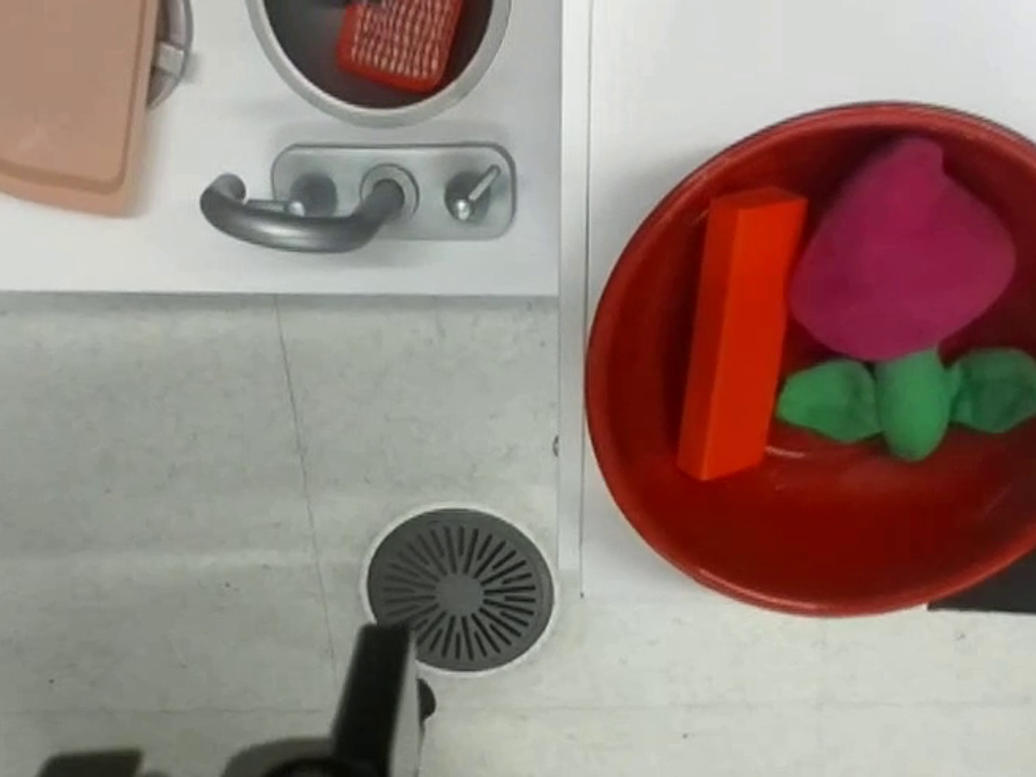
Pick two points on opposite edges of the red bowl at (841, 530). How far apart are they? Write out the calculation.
Actual size: about 14.9 cm
Edge pixels: (862, 105), (862, 613)
Size in pixels = 613 - 105 = 508 px
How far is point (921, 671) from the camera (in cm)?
137.0
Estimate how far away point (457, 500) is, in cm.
133.2
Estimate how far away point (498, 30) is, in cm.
69.5
